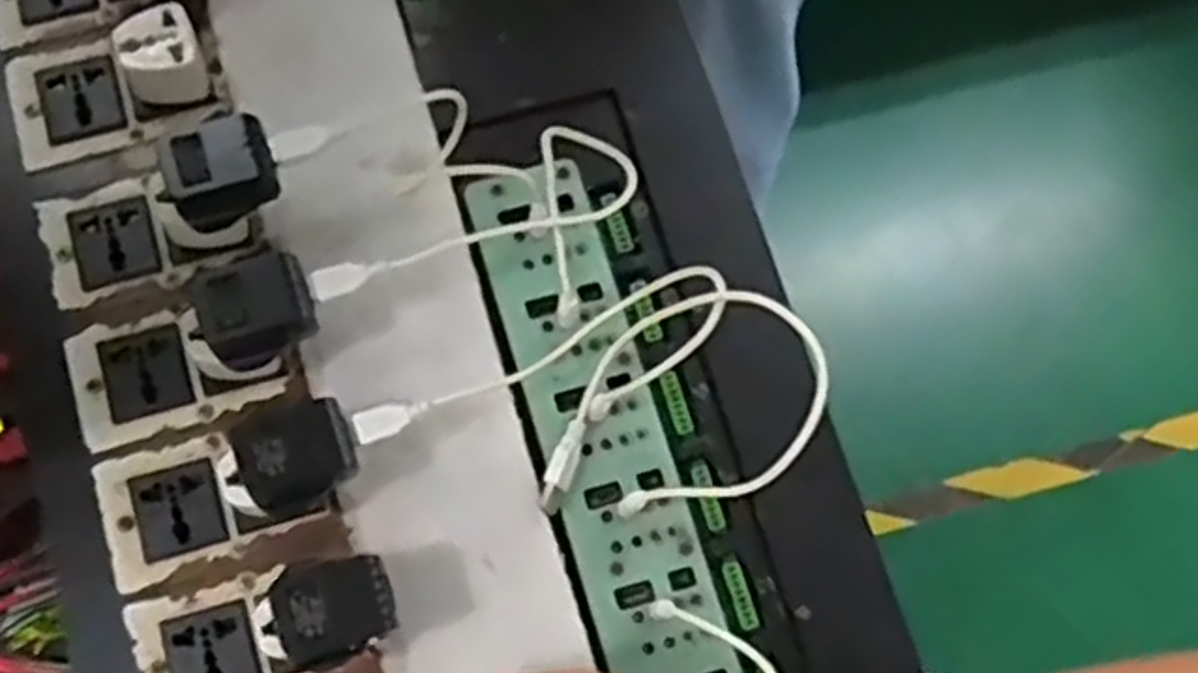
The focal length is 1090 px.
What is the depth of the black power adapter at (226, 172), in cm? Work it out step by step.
Edge pixels: (164, 198), (270, 147)
Actual size ≈ 5.4 cm
Size in pixels = √((270 − 164)² + (198 − 147)²) = 118 px
Depth = focal length × actual size / size in pixels = 1090 × 5.4 / 118 = 49.9 cm
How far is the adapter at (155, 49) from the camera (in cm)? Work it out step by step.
Edge pixels: (151, 6), (185, 107)
Actual size ≈ 5.4 cm
Size in pixels = √((185 − 151)² + (107 − 6)²) = 107 px
Depth = focal length × actual size / size in pixels = 1090 × 5.4 / 107 = 55.0 cm
